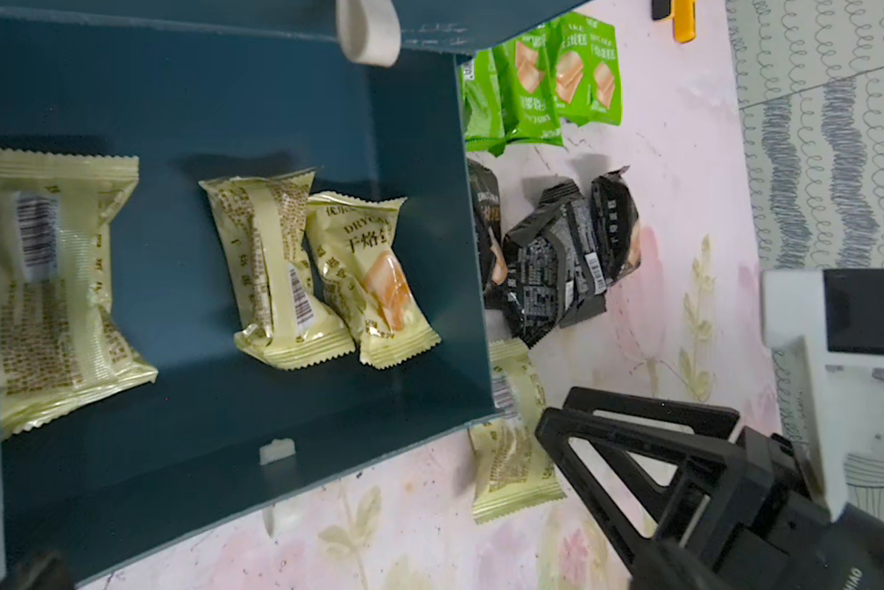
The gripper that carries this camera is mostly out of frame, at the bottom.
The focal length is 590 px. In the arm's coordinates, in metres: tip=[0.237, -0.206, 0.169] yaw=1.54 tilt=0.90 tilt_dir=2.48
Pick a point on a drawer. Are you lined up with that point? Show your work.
Drawer: at (101, 485)
Going straight down, the gripper lands at: (108, 473)
Error right in the image ~ -0.002 m
Error up in the image ~ -0.004 m
Image right, in the arm's axes = (cos(yaw), sin(yaw)) = (cos(1.54), sin(1.54)) = (0.031, 1.000)
Image up, in the arm's axes = (-sin(yaw), cos(yaw)) = (-1.000, 0.031)
Move = error right * image right + error up * image up = -0.002 * (0.031, 1.000) + (-0.004) * (-1.000, 0.031) = (0.004, -0.002) m
Target = tip + move = (0.237, -0.206) + (0.004, -0.002) = (0.241, -0.208) m
Distance to move = sqrt(0.004**2 + (-0.002)**2) = 0.004 m
Lined up (within 0.02 m)? 0.004 < 0.02, so yes
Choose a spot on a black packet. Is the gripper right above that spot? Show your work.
Black packet: at (615, 214)
Going straight down, the gripper lands at: (108, 473)
Error right in the image ~ 0.312 m
Error up in the image ~ 0.134 m
Image right, in the arm's axes = (cos(yaw), sin(yaw)) = (cos(1.54), sin(1.54)) = (0.031, 1.000)
Image up, in the arm's axes = (-sin(yaw), cos(yaw)) = (-1.000, 0.031)
Move = error right * image right + error up * image up = 0.312 * (0.031, 1.000) + 0.134 * (-1.000, 0.031) = (-0.124, 0.316) m
Target = tip + move = (0.237, -0.206) + (-0.124, 0.316) = (0.113, 0.110) m
Distance to move = sqrt((-0.124)**2 + 0.316**2) = 0.339 m
Lined up (within 0.02 m)? 0.339 >= 0.02, so no
